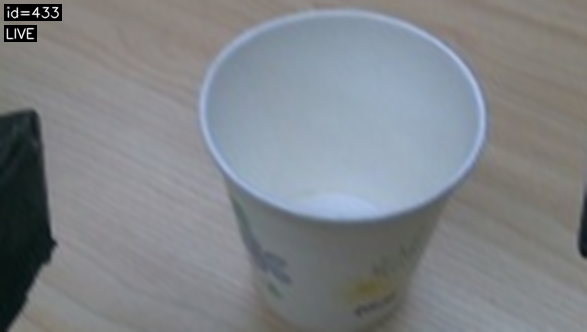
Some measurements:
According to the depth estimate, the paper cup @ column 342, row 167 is 235 millimeters from the camera.
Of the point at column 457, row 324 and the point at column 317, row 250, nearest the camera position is the point at column 317, row 250.
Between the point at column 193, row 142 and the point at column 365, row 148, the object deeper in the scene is the point at column 193, row 142.
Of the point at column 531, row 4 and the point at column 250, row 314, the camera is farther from the point at column 531, row 4.
